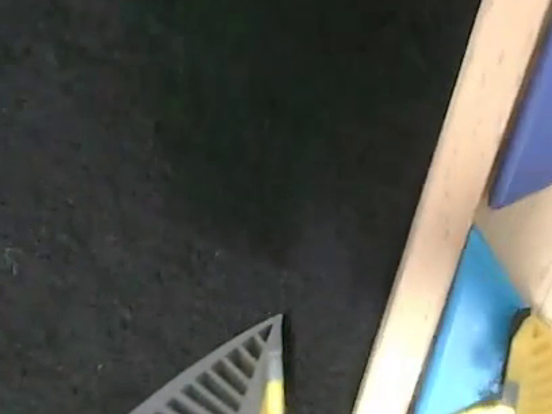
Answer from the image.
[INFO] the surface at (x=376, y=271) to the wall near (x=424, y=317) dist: 0.5 inches
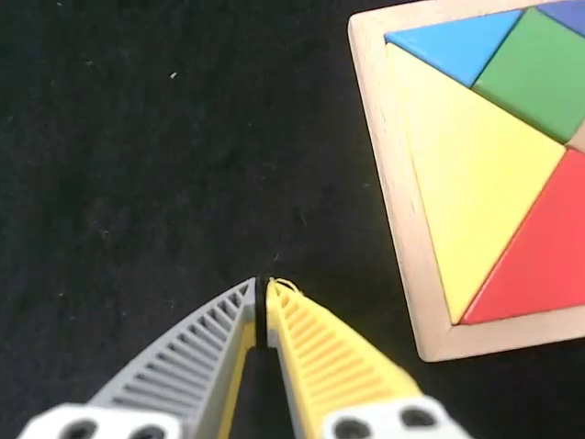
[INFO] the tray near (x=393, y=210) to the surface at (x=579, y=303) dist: 2.5 inches
